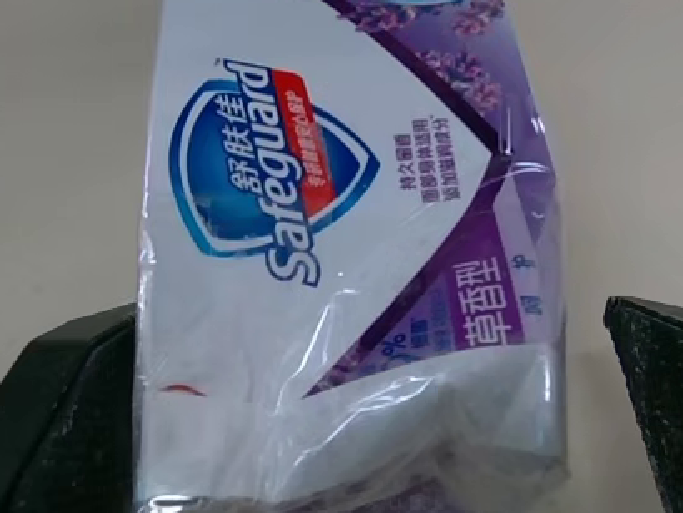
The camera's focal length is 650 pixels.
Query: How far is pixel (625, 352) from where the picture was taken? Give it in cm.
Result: 9.4
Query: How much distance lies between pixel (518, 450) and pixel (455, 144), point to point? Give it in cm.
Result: 4.3
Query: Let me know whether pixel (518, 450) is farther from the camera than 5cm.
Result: Yes
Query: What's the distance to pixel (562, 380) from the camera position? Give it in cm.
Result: 8.3
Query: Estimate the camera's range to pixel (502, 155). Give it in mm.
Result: 94
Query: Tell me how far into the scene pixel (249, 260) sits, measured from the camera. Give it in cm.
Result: 8.3
